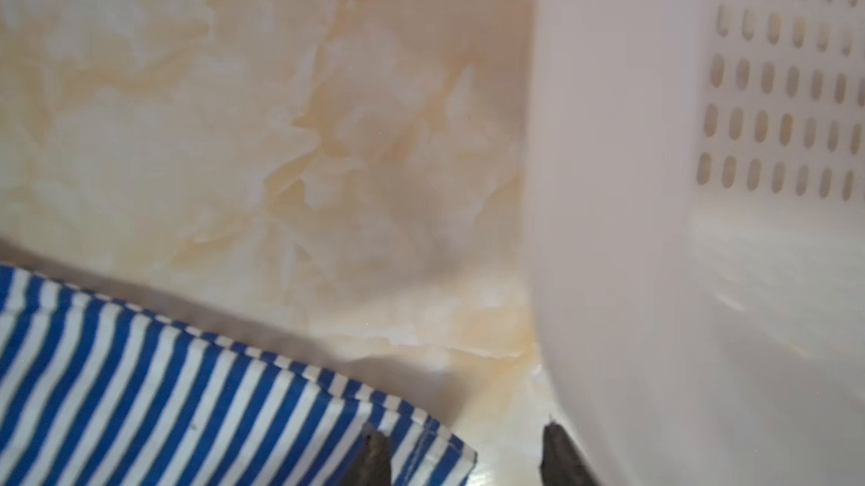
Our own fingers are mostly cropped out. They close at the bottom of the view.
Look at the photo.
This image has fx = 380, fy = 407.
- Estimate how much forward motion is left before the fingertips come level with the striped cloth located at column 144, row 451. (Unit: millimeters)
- 20 millimeters
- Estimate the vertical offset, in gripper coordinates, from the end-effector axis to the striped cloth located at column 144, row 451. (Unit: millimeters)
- down: 28 millimeters
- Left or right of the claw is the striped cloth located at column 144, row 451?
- left
